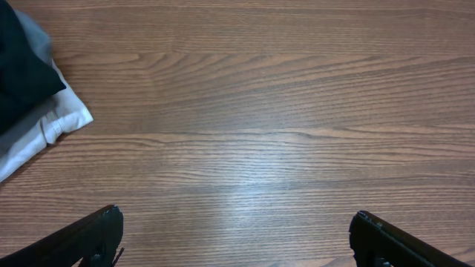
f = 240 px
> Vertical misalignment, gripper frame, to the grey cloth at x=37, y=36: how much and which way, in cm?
up 5.3
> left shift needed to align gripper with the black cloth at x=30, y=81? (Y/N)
Y
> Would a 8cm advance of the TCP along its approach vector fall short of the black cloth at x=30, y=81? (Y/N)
Y
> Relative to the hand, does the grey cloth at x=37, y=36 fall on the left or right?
left
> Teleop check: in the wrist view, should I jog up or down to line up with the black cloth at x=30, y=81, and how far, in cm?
up 2.0
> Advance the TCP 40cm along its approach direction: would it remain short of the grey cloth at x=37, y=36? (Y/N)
N
